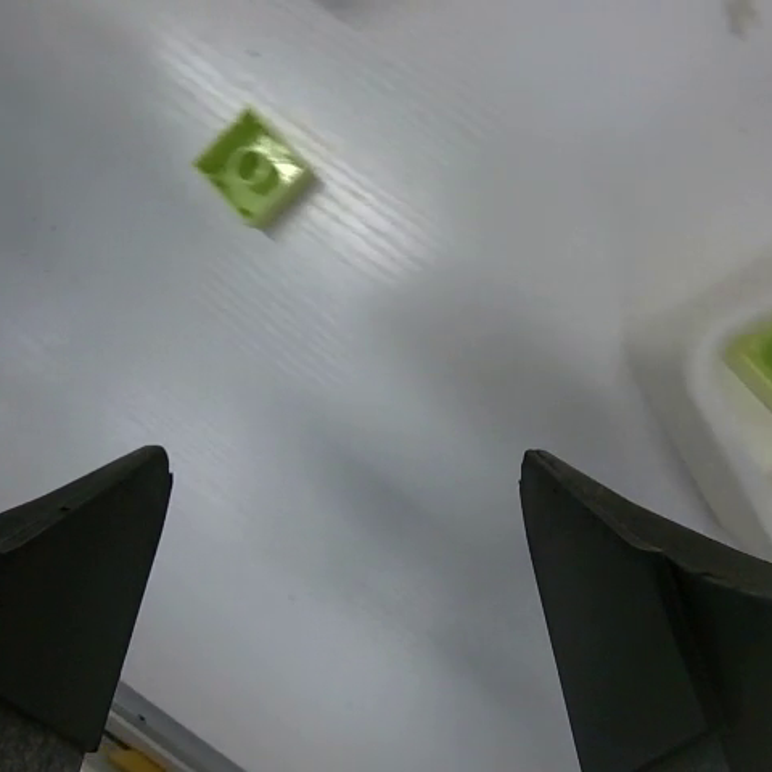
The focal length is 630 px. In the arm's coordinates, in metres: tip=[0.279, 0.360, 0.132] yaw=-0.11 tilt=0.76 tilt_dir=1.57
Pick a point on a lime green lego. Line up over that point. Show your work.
Lime green lego: at (258, 172)
Spot straight below the gripper: (381, 395)
Gap right in the image ~ -0.046 m
Gap up in the image ~ 0.086 m
Image right, in the arm's axes = (cos(yaw), sin(yaw)) = (cos(-0.11), sin(-0.11)) = (0.994, -0.110)
Image up, in the arm's axes = (-sin(yaw), cos(yaw)) = (0.110, 0.994)
Move = gap right * image right + gap up * image up = -0.046 * (0.994, -0.110) + 0.086 * (0.110, 0.994) = (-0.036, 0.091) m
Goal = tip + move = (0.279, 0.360) + (-0.036, 0.091) = (0.243, 0.451) m
Distance to move = sqrt((-0.036)**2 + 0.091**2) = 0.098 m
Lined up already (within 0.02 m)? 0.098 >= 0.02, so no
